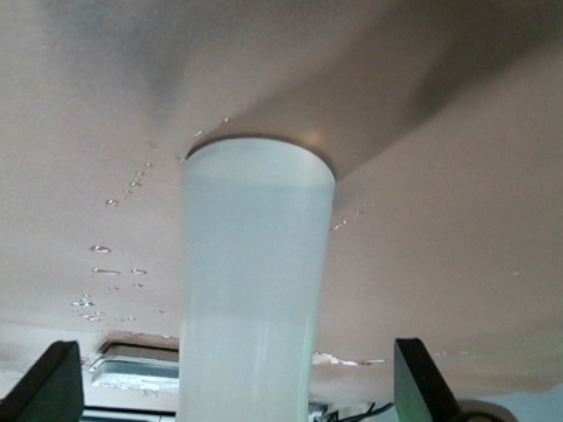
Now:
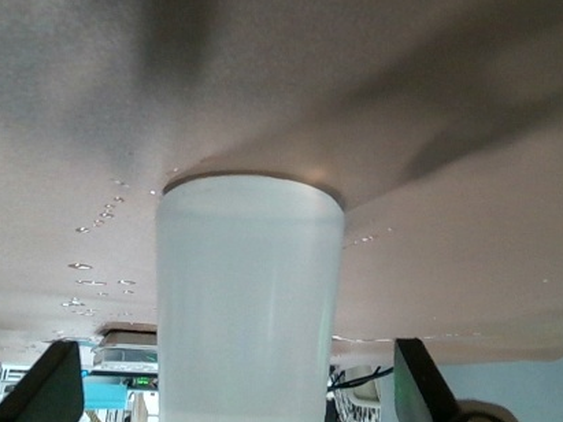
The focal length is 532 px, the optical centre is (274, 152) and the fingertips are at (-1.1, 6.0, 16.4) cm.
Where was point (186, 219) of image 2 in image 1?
[205, 186]
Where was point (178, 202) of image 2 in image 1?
[199, 166]
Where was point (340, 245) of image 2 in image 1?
[330, 220]
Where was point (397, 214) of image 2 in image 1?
[384, 186]
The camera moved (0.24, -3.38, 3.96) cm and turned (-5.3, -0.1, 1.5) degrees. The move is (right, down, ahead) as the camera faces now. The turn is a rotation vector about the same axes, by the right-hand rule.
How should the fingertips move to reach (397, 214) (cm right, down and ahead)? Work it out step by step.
Same point in image 1: (384, 186)
Lens distortion: small
With the camera's turn undone = (384, 186) rotated by (5.3, 0.1, -1.5) degrees = (385, 134)
Shift in y = 134 - 214 = -80 px
Pixels from centre = 134 - 152 = -18 px
Depth = (focal length · move down - pixels from centre · move ahead) / shift = (532 · (-3.38) - (-18) · 3.96) / (-80) = (-1798.16 - (-71.28)) / (-80) = -1726.88 / (-80) = 21.6 cm
Right of the camera = (x - centre x) · depth / focal length = (397 - 274) · 21.6 / 532 = 5.0 cm
Down from the camera = (y - centre y) · depth / focal length = (214 - 152) · 21.6 / 532 = 2.5 cm
From the fingertips = (right, down, depth) - fingertips = (5.0, 2.5, 21.6) - (-1.1, 6.0, 16.4) = (6.1, -3.5, 5.2) cm
Between the fingers? no
